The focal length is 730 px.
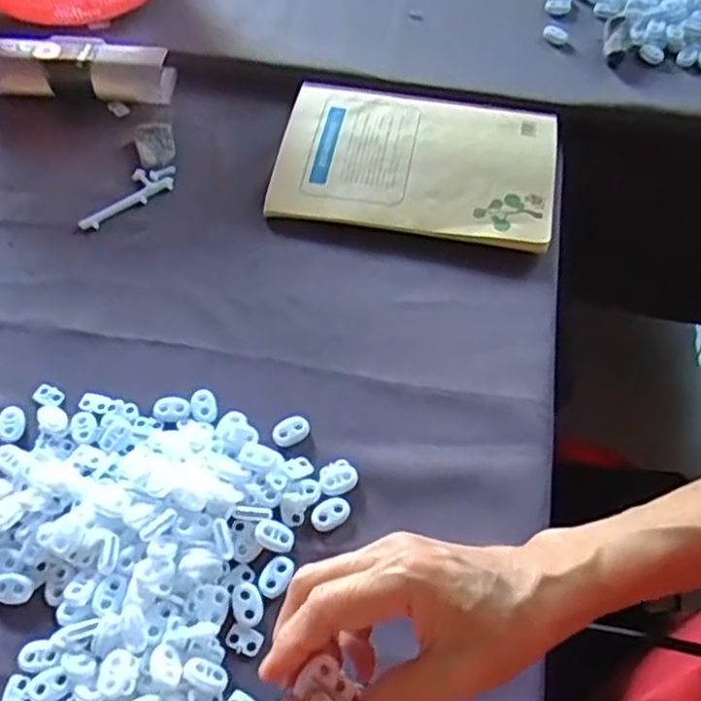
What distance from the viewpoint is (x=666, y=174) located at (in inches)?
23.40

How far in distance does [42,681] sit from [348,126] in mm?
429

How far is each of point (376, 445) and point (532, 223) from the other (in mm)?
202

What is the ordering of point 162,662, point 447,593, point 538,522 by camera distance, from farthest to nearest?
point 538,522, point 162,662, point 447,593

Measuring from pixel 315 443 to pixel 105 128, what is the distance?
1.099ft

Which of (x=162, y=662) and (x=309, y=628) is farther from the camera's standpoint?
(x=162, y=662)

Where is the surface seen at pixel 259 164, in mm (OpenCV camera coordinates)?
(-70, -145, 569)

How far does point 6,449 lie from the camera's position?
439 mm

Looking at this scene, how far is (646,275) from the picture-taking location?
0.71 m

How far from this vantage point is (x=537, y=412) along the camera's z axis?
45.4cm

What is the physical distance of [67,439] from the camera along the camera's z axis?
44.3 centimetres

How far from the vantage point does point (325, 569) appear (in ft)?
1.06

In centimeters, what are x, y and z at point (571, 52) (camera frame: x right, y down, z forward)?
(19.4, -26.1, 63.2)

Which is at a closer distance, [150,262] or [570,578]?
[570,578]

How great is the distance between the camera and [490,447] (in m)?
0.44

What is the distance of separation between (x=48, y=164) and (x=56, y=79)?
0.08 metres

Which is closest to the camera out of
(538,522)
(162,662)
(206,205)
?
(162,662)

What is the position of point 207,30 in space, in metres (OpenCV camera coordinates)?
(-0.132, -0.295, 0.674)

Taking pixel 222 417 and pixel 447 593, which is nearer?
pixel 447 593

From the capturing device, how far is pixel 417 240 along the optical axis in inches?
20.77

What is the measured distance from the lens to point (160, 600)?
381 millimetres

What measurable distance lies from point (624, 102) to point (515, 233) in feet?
0.59

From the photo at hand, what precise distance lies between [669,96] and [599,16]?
120 millimetres
